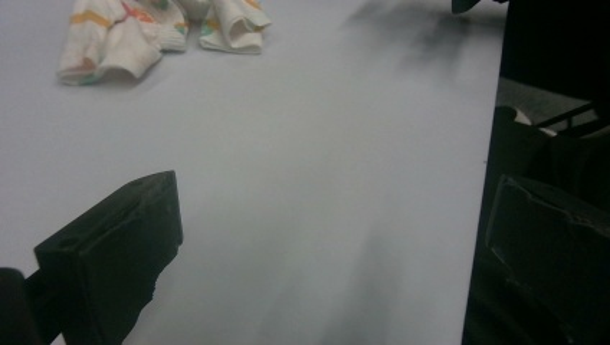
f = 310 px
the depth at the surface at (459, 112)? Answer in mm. The camera is 248 millimetres from the surface at (459, 112).
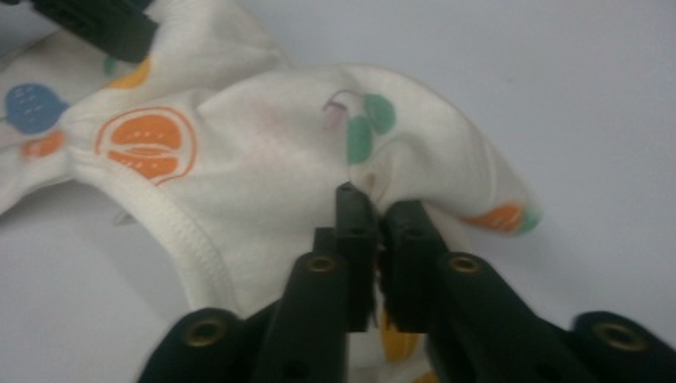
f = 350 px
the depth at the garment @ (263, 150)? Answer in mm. The camera is 109 millimetres from the garment @ (263, 150).
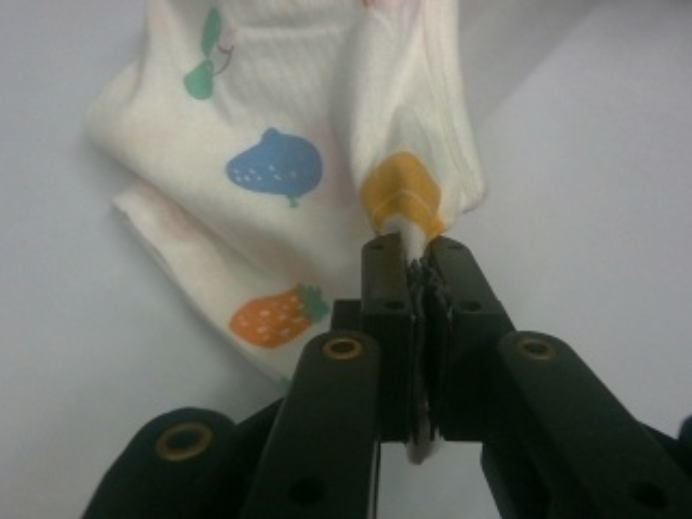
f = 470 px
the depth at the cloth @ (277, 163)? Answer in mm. The camera is 170 millimetres from the cloth @ (277, 163).
